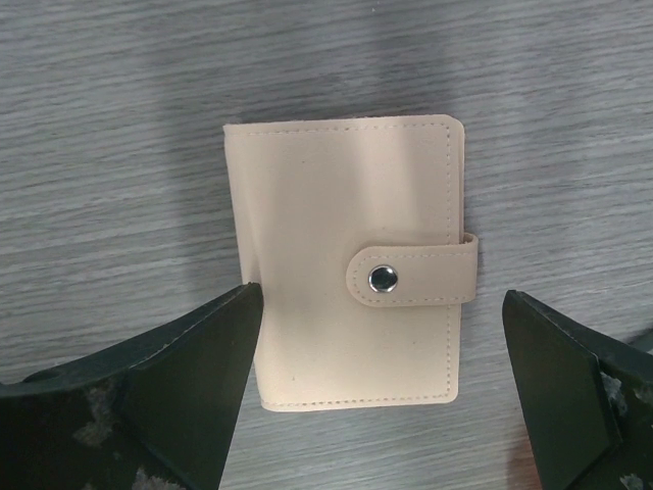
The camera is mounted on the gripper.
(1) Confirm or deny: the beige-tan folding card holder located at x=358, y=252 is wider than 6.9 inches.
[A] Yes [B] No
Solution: B
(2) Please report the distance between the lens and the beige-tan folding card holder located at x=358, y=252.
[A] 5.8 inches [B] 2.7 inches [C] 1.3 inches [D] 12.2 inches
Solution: A
